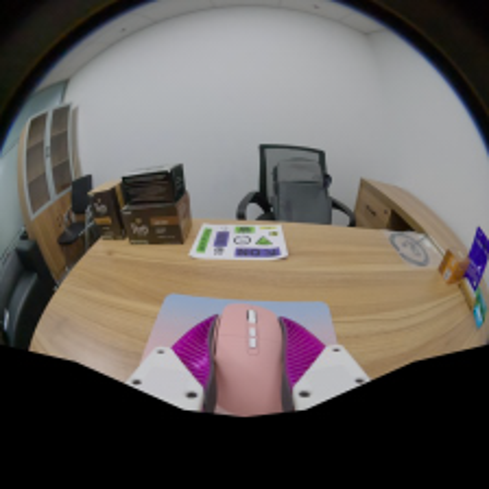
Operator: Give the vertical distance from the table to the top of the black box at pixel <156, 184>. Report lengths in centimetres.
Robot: 17.0
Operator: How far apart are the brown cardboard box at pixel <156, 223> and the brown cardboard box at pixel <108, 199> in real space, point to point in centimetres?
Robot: 15.7
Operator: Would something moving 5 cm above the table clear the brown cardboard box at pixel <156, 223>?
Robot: no
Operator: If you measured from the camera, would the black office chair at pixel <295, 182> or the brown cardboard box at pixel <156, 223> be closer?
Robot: brown cardboard box
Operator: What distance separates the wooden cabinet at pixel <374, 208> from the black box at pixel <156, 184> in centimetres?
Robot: 113.1
